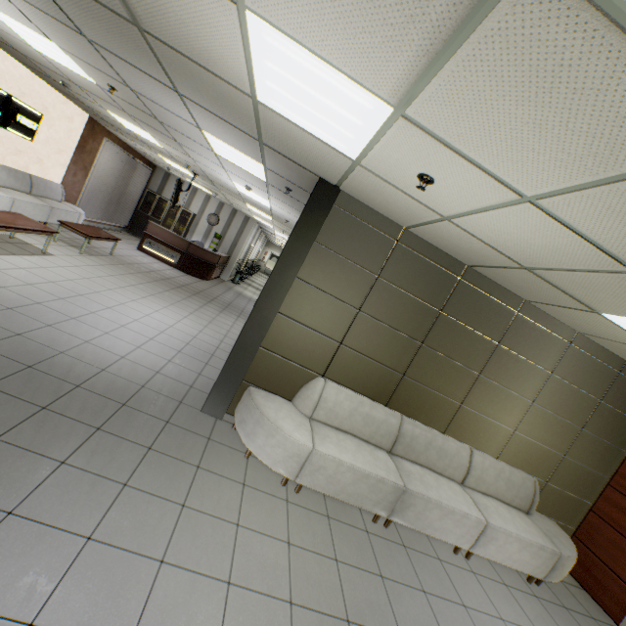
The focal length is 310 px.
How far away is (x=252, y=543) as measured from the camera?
8.67 ft

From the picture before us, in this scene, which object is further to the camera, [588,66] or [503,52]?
[503,52]

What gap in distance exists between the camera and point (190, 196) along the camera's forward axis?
14.7 metres

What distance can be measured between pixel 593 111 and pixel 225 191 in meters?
10.1

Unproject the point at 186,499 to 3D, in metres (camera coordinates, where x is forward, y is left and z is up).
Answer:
(2.72, 1.10, -1.62)

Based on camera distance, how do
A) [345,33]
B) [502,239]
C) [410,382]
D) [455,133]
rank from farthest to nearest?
[410,382]
[502,239]
[455,133]
[345,33]

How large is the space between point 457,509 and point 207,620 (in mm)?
3005

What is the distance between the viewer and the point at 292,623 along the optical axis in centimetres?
221

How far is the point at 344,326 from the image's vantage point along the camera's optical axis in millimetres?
4094

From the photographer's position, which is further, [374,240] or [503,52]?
[374,240]

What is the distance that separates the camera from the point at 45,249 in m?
6.53

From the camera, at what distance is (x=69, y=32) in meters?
3.36

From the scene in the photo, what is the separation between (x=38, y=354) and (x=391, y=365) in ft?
13.9

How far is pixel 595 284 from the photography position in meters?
2.69

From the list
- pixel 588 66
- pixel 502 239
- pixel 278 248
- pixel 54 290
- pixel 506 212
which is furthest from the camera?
pixel 278 248

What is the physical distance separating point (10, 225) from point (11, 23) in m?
2.92

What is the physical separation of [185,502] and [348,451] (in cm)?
178

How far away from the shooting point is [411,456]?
4230mm

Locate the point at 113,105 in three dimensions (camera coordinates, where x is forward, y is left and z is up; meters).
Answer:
(5.89, 3.74, 3.91)

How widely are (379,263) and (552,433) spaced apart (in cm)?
378

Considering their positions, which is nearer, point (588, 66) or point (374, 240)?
point (588, 66)

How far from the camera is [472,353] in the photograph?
4.36 metres

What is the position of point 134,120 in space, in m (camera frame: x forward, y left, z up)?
(6.35, 3.62, 3.90)
